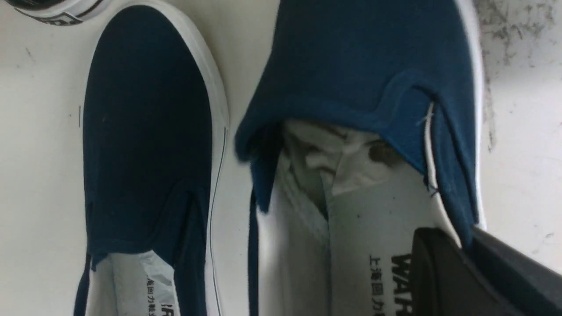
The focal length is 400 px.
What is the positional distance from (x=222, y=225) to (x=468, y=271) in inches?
8.27

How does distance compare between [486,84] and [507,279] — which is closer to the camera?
[507,279]

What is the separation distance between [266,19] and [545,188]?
212 millimetres

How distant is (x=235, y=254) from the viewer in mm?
281

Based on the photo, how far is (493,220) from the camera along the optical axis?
25.0cm

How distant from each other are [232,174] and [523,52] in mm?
205

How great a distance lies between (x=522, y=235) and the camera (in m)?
0.247

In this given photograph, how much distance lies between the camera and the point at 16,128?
0.310 meters

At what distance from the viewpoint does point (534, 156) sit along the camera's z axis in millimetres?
248

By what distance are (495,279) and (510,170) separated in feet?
0.610

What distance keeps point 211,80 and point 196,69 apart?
1.3cm

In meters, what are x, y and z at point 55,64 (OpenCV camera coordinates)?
(-0.174, -0.075, 0.307)

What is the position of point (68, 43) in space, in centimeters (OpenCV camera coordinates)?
(-16.4, -9.1, 30.7)

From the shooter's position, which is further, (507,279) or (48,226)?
(48,226)

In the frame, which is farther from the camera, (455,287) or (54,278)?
(54,278)

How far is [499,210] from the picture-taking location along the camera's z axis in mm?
250

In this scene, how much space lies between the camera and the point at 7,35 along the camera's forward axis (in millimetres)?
316

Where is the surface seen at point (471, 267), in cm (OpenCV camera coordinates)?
(4.5, 2.5, 9.4)

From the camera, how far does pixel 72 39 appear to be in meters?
0.306

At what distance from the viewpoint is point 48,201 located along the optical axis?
1.004 feet

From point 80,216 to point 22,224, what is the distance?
0.166 feet
